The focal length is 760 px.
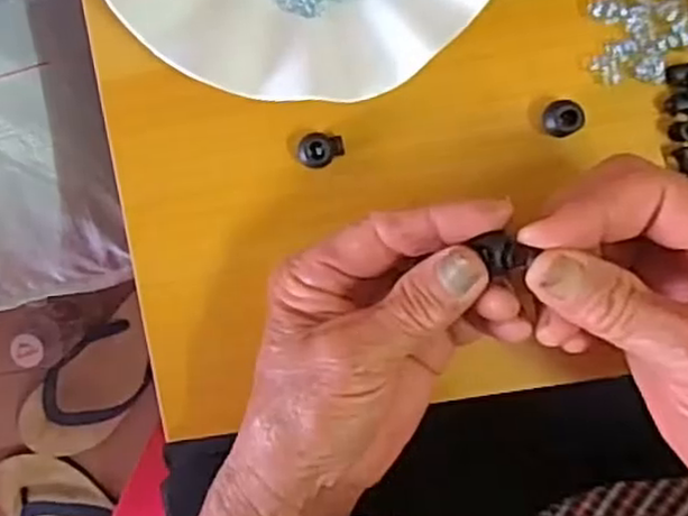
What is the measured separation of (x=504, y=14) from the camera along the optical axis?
1.126 ft

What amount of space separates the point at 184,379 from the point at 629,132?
0.218 m

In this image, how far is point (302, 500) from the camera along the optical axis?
307 mm

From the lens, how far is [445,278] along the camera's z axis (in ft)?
0.934

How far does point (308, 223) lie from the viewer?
0.344m

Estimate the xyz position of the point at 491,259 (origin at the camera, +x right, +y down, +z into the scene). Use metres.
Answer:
(0.049, -0.001, 0.285)

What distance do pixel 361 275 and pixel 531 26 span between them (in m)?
0.136

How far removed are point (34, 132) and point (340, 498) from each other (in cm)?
26.8

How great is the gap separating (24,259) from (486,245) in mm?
307

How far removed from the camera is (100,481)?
857 mm

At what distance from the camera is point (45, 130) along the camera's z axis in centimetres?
42.8

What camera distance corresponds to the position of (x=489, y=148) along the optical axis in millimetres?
346

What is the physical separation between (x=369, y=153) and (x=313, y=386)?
0.361 feet

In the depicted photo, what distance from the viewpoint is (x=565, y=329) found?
0.291m

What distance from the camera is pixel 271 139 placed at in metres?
0.335

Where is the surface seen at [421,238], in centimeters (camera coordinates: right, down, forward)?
(2.6, -0.9, 29.2)

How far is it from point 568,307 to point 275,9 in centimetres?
16.5

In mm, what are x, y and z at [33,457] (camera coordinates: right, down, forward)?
(-347, 221, 823)
